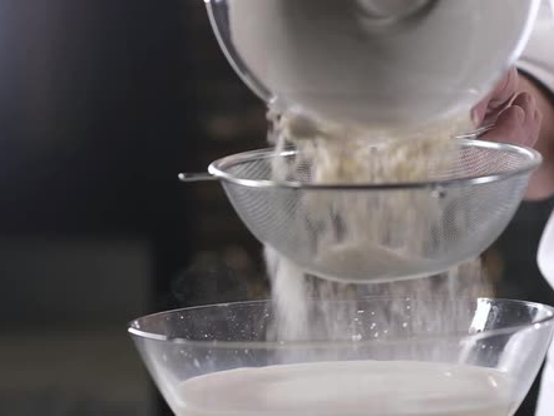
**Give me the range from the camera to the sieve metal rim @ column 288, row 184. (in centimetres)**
89.3 cm

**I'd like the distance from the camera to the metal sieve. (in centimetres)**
94.6 cm

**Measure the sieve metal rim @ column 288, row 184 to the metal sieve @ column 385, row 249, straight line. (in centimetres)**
8.6 cm

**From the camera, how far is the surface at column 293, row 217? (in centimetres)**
94.8 cm

